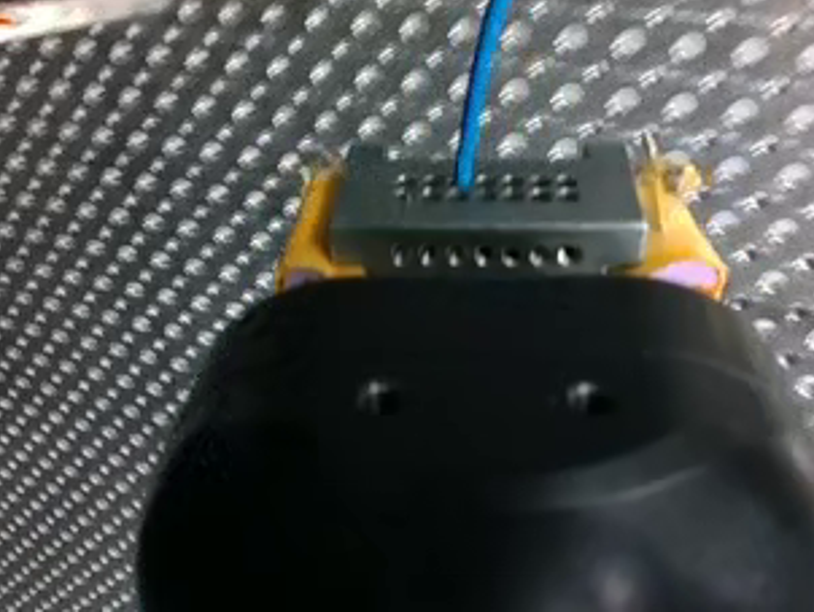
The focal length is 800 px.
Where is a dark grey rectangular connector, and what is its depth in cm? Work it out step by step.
Pixel: (548, 217)
Opposite edges: (335, 211), (639, 208)
Apparent size = √((639 − 335)² + (211 − 208)²) = 304 px
Actual size ≈ 4.7 cm
Depth = focal length × actual size ÷ apparent size = 800 × 4.7 ÷ 304 = 12.4 cm
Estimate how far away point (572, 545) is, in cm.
6.7
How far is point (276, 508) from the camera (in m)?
0.071
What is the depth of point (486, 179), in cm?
13.3
